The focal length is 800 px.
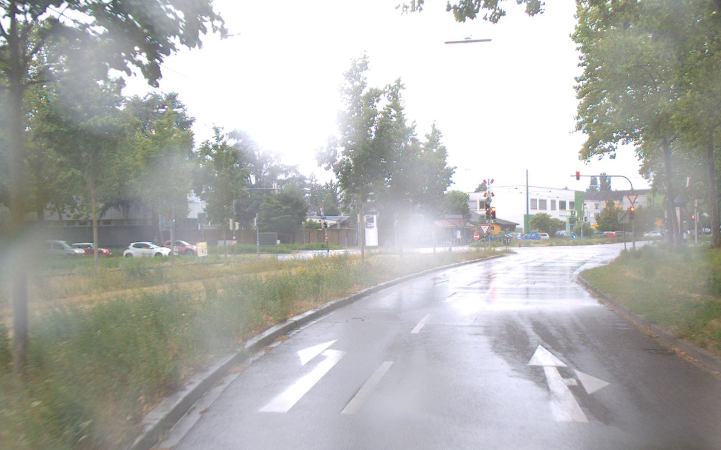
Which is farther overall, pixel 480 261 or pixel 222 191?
pixel 480 261

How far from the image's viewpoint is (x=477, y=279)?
5273cm

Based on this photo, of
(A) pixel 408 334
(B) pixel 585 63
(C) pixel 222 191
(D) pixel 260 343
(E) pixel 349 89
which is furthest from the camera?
(C) pixel 222 191

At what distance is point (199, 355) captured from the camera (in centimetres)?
872

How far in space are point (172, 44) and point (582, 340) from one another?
7.68 meters

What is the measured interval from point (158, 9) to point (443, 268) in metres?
29.8

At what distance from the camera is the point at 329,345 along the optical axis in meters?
11.5

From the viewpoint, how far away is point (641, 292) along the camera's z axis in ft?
59.7

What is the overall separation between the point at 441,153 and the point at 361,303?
22.6 metres

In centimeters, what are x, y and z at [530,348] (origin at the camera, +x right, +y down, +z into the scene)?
(246, 169, 1144)

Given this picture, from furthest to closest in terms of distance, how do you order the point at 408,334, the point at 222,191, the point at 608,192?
the point at 608,192
the point at 222,191
the point at 408,334

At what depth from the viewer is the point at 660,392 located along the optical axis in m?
8.11

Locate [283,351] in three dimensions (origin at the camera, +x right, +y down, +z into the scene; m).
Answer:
(-1.05, 1.65, 11.09)

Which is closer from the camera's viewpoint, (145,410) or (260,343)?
(145,410)

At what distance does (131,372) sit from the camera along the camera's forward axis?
7.27 metres

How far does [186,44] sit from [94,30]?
1.05m

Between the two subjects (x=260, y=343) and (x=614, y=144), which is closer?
(x=260, y=343)

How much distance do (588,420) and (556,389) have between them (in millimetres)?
1372

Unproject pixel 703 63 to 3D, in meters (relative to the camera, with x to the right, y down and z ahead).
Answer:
(10.76, -4.83, 24.67)

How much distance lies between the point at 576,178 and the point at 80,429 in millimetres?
53729

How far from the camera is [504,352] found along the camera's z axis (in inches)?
427

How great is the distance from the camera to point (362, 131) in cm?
2593

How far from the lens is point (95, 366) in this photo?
23.7 ft
